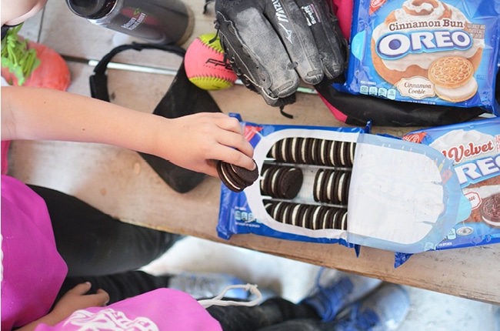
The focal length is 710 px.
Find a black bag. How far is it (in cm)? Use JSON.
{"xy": [393, 109], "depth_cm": 122.3}
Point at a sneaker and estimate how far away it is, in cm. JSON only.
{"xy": [338, 292], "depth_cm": 144.1}
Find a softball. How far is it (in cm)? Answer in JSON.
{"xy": [208, 64], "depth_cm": 130.0}
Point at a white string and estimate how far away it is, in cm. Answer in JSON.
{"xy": [231, 302], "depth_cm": 122.9}
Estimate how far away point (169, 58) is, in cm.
142.6
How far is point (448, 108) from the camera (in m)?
1.207
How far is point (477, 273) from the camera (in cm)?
122.3
